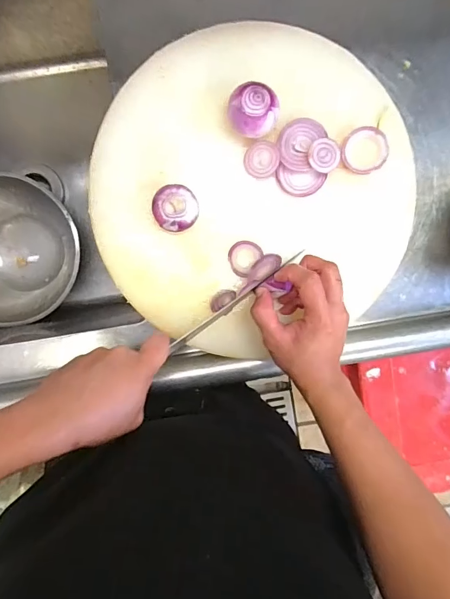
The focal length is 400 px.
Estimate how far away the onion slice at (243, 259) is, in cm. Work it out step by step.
Endpoints: (256, 244), (233, 272)
Physical span: about 4.2 cm
Span in pixels = sqrt((256 - 233)^2 + (272 - 244)^2) = 36 px
Distance from the camera = focal length * physical span / span in pixels = 400 * 4.2 / 36 = 46.7 cm
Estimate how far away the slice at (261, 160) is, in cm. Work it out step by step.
Endpoints: (261, 140), (261, 179)
Physical span: about 4.4 cm
Span in pixels = 179 - 140 = 39 px
Distance from the camera = focal length * physical span / span in pixels = 400 * 4.4 / 39 = 45.1 cm
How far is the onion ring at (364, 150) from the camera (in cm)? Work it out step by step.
Endpoints: (340, 150), (389, 150)
Physical span: about 5.4 cm
Span in pixels = 389 - 340 = 49 px
Distance from the camera = focal length * physical span / span in pixels = 400 * 5.4 / 49 = 44.1 cm
